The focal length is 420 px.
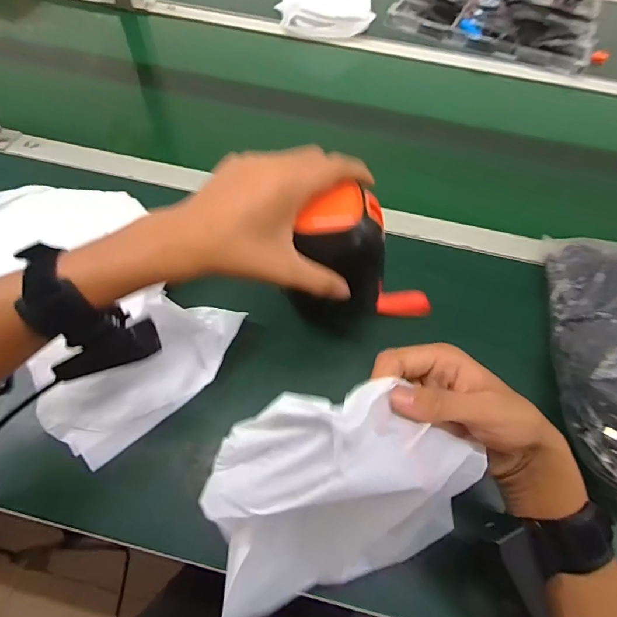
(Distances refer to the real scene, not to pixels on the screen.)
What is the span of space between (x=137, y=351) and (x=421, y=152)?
64.5 centimetres

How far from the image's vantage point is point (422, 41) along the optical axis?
809 millimetres

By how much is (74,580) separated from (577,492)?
120.8 centimetres

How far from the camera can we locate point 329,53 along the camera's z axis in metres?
0.826

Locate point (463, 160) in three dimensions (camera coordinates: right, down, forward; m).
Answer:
(0.273, -0.261, 0.721)

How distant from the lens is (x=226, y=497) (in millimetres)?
238

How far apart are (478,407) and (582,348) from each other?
0.222 meters

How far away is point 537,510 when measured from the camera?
0.939ft

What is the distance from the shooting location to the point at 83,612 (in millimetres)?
1030

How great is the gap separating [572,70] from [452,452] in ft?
2.701

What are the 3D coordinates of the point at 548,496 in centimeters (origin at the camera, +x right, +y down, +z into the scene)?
(16.5, 12.9, 28.2)

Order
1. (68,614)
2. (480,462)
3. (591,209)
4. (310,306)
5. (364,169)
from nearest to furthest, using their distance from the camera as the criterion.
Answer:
(480,462), (364,169), (310,306), (591,209), (68,614)

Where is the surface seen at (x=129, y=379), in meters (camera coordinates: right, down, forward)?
(-0.176, 0.069, 0.417)

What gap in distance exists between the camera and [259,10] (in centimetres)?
86.5

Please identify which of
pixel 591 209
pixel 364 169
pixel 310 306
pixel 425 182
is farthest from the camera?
pixel 425 182

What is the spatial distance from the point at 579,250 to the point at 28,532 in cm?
65.4

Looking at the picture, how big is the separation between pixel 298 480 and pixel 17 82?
3.299 feet

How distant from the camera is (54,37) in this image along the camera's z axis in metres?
1.069

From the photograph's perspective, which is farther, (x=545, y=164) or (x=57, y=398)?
(x=545, y=164)

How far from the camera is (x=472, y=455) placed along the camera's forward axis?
0.275 m

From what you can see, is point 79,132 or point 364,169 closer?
point 364,169

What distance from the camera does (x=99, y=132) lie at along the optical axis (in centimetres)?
99.3

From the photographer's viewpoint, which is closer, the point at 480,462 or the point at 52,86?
the point at 480,462
